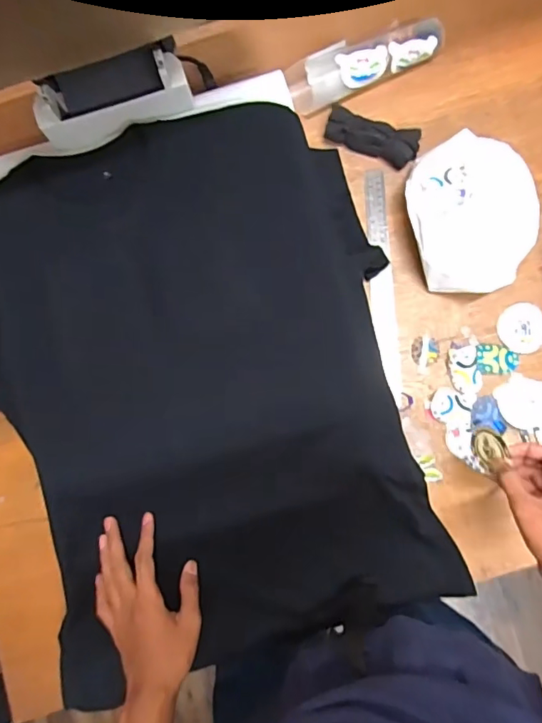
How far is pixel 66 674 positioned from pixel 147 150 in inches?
25.98

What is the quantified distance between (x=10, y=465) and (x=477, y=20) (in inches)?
35.11

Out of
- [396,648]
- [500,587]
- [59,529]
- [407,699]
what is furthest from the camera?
[500,587]

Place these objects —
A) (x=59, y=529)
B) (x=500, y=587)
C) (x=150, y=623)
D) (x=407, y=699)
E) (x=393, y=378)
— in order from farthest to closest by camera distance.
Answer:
(x=500, y=587) > (x=393, y=378) > (x=59, y=529) > (x=150, y=623) > (x=407, y=699)

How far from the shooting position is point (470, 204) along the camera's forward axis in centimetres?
64.1

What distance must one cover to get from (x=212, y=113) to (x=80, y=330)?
1.025 ft

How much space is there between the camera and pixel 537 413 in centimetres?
62.6

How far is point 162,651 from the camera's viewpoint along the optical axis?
0.497 metres

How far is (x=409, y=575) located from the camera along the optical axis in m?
0.597

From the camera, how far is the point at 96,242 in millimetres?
578

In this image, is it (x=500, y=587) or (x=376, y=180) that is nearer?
(x=376, y=180)

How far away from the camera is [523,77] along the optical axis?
656mm

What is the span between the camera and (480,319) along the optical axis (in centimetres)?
64.9

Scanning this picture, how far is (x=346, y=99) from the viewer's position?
676 mm

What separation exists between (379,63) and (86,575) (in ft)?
2.471

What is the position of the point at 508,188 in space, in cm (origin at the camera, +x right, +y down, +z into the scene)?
(30.7, -22.3, 62.6)

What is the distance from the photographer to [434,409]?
24.67 inches

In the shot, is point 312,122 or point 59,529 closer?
point 59,529

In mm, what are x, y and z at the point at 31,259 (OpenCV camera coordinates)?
(-288, -122, 582)

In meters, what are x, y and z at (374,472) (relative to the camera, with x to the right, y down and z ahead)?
(0.126, 0.135, 0.591)

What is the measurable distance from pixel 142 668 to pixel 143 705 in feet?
0.105

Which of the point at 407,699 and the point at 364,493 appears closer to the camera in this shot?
the point at 407,699

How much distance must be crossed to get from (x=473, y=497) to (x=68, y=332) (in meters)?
0.540
